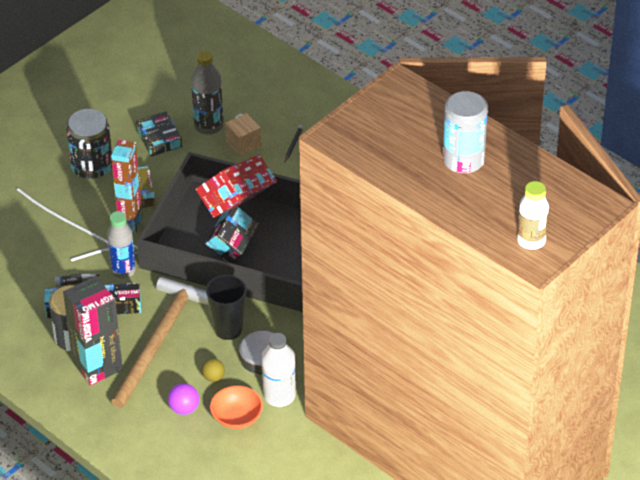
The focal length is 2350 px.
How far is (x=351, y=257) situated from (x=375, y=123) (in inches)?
9.07

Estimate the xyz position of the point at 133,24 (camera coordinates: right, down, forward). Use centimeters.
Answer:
(-39.9, -46.1, 501.7)

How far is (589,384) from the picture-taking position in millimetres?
3874

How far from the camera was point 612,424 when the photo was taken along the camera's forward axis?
4.058m

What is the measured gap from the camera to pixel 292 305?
14.576ft

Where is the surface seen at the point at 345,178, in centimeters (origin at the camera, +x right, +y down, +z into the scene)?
(4.1, -9.8, 373.1)

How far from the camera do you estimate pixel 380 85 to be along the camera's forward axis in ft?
12.616

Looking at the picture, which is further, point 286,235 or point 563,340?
point 286,235

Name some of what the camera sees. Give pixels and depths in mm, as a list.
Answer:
- ball [213, 370]: 4300 mm
- bottle [207, 95]: 4703 mm

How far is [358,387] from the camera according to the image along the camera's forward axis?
4076 millimetres

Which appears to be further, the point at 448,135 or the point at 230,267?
the point at 230,267

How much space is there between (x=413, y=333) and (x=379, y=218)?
9.14 inches

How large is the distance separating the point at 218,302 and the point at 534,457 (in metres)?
0.806

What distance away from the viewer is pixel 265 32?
4.995 metres

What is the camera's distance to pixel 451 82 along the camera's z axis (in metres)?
3.914

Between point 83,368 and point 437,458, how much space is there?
2.340ft

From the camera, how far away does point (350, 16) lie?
21.168 feet

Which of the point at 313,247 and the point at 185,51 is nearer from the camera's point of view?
the point at 313,247
